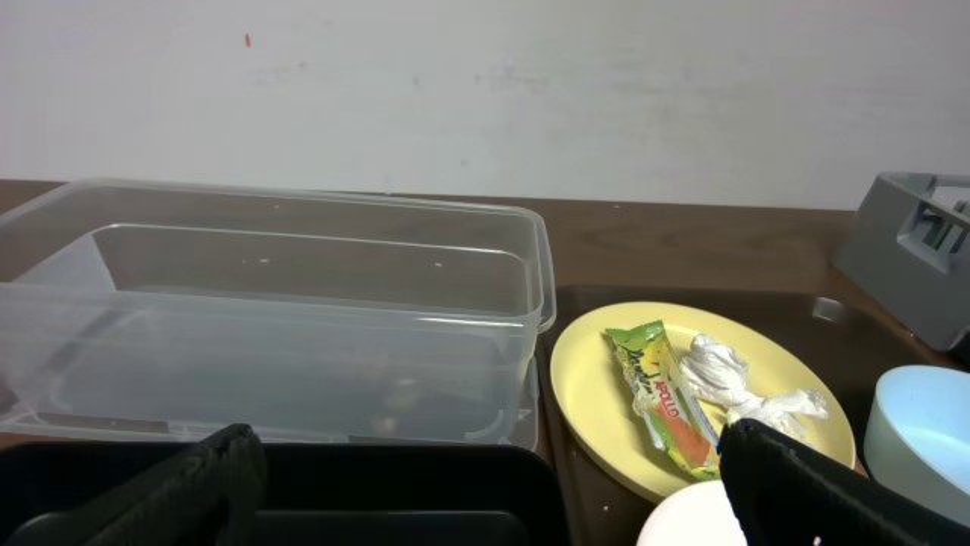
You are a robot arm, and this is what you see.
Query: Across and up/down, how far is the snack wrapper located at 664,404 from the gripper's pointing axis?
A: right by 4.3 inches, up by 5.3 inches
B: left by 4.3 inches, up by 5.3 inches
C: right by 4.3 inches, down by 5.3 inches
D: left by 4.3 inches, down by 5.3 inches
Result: C
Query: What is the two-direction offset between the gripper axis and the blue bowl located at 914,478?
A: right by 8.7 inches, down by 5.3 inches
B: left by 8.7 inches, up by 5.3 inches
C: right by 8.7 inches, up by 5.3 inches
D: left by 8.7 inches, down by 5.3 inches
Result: A
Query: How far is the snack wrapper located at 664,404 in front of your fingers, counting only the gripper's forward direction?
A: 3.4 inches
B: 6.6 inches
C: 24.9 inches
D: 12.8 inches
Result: B
